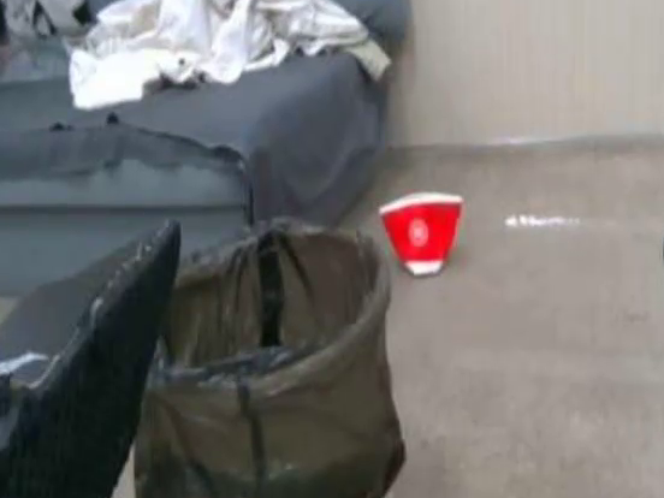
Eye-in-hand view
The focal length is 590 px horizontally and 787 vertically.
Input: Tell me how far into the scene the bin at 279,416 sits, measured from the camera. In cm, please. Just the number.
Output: 45.8
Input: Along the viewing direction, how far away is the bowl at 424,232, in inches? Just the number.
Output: 42.9
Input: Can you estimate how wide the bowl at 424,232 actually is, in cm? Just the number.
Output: 13.2
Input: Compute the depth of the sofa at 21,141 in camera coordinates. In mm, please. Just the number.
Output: 1151
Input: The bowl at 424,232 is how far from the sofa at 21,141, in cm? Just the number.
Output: 79.8
